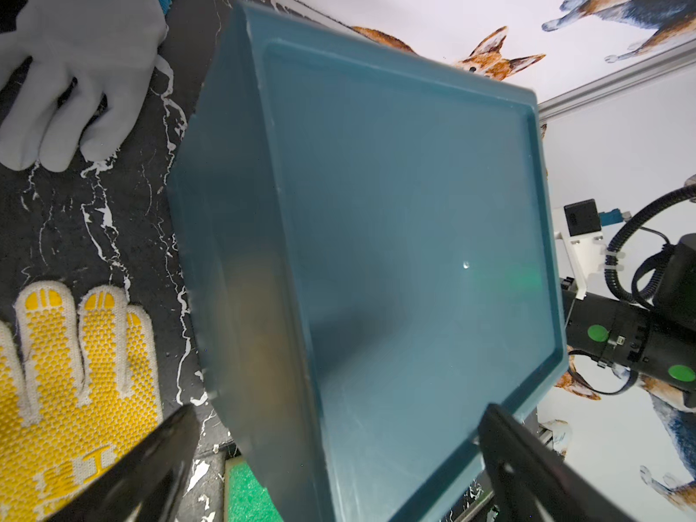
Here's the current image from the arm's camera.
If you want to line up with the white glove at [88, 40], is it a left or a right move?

Left

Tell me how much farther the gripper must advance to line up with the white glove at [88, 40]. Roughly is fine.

20cm

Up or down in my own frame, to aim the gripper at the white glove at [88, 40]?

Up

